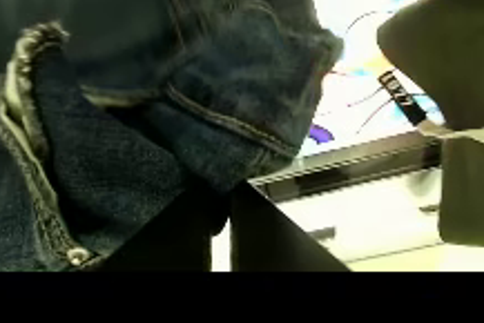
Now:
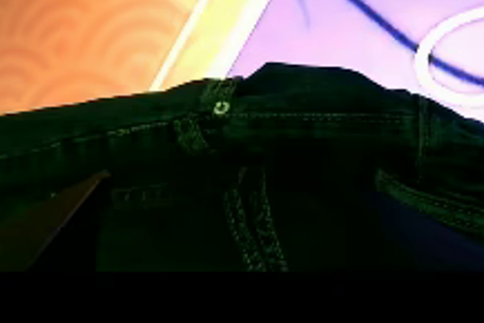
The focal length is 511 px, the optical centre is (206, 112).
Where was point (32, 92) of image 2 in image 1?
out of view
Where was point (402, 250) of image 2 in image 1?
on the gripper
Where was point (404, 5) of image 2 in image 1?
out of view
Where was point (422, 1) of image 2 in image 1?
out of view
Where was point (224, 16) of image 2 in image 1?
out of view
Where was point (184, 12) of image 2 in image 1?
out of view
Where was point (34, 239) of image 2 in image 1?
on the gripper
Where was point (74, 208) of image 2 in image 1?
on the gripper
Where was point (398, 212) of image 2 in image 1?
on the gripper
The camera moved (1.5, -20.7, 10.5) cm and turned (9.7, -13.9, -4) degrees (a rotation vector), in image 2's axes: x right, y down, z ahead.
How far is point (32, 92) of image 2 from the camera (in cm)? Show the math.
Same point in image 1: out of view, so can't triangulate
Depth ≈ 41.6 cm
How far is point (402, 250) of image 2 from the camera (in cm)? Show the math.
Same point in image 1: it moves with the camera, so can't triangulate
Depth ≈ 11.7 cm
